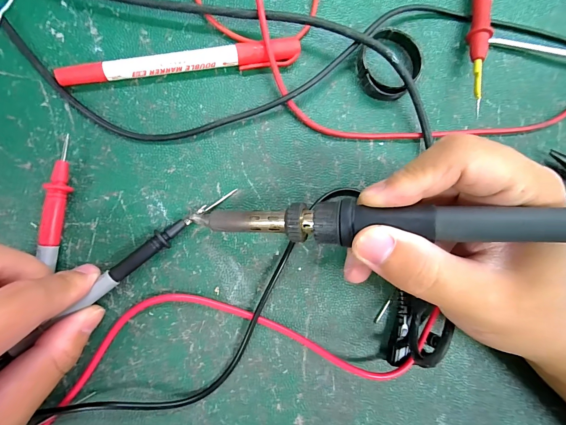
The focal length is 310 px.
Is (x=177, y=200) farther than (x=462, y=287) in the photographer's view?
Yes

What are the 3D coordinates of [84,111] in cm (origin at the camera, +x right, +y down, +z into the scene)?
(-11.3, -5.8, 17.5)

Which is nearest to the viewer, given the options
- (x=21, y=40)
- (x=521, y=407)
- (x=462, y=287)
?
(x=462, y=287)

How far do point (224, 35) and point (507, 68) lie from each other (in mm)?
202

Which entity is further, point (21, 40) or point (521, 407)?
point (521, 407)

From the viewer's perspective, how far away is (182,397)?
17.4cm

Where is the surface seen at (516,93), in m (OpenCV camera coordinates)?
(0.169, -0.086, 0.222)

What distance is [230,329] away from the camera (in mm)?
181

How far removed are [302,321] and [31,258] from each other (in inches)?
5.69

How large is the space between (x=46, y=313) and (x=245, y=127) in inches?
5.38

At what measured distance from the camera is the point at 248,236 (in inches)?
7.34

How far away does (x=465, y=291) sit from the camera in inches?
4.82

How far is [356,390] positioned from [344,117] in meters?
0.17

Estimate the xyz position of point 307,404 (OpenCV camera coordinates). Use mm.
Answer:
(15, 116, 185)

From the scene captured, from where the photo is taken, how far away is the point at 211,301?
18.1cm

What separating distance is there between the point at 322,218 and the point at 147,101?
0.13 metres

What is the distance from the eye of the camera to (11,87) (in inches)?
6.77

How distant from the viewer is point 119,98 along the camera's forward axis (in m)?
0.18

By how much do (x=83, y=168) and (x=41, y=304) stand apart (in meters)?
0.08

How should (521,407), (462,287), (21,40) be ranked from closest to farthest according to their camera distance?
(462,287) < (21,40) < (521,407)

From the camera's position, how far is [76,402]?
6.43 inches

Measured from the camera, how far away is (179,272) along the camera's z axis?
0.18 m
